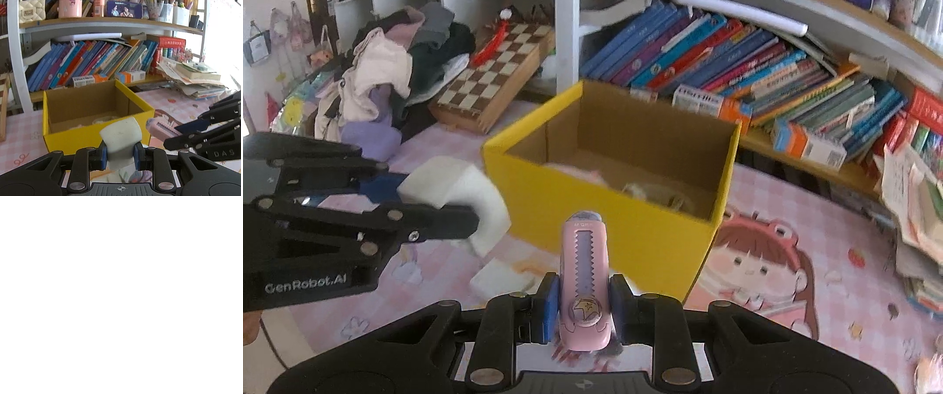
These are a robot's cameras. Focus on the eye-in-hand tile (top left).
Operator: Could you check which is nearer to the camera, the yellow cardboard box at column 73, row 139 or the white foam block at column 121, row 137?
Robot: The white foam block.
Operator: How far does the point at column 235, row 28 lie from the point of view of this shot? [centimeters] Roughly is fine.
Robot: Roughly 128cm.
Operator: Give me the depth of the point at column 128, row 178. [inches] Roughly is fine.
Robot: Roughly 9in.
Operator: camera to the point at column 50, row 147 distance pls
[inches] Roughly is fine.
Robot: Roughly 10in.
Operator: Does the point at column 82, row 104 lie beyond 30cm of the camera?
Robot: Yep.
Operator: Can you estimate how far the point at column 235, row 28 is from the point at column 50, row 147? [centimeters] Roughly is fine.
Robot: Roughly 205cm.
